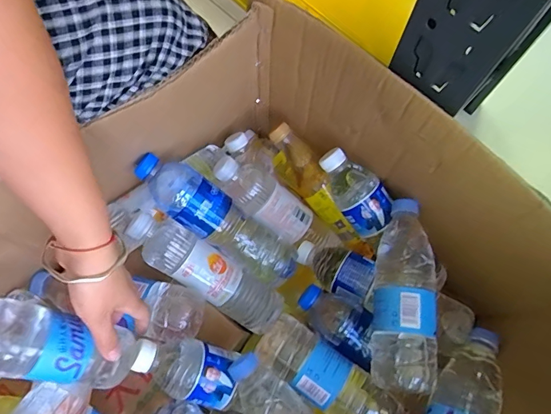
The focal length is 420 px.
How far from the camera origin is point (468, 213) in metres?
0.442

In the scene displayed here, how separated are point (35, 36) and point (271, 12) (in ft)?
0.790

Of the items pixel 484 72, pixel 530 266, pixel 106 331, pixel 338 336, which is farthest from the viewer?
pixel 338 336

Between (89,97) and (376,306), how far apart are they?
1.122 ft

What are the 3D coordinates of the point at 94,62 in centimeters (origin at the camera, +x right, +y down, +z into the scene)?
(-13.9, -11.1, 31.9)

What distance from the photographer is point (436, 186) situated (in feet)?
1.508

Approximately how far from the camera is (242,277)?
533mm

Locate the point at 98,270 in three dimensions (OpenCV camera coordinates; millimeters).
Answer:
(-148, 53, 349)

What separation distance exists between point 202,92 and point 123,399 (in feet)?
1.235

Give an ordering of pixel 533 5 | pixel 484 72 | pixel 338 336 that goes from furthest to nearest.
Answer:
pixel 338 336
pixel 484 72
pixel 533 5

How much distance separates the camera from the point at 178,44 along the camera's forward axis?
367 millimetres

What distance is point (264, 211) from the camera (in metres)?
0.546

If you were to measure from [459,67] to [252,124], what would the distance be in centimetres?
35.0

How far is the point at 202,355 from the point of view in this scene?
450 millimetres

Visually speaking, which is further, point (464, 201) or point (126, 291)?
point (464, 201)

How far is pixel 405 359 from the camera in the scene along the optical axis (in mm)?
419

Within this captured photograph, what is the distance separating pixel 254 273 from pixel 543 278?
0.320 metres

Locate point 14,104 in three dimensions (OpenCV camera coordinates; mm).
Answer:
(-157, -62, 251)

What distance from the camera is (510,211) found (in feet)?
1.259

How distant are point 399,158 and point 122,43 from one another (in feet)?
1.010

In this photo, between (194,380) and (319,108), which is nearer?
(194,380)

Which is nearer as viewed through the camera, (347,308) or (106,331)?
(106,331)

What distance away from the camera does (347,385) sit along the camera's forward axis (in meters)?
0.457
